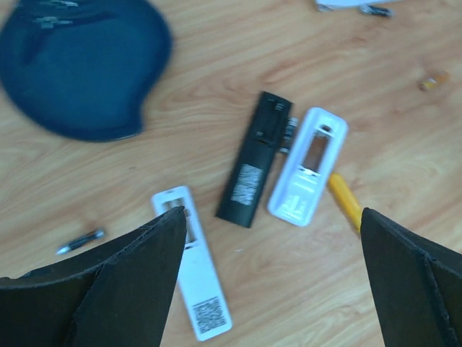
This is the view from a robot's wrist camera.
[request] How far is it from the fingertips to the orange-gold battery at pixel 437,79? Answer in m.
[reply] 0.363 m
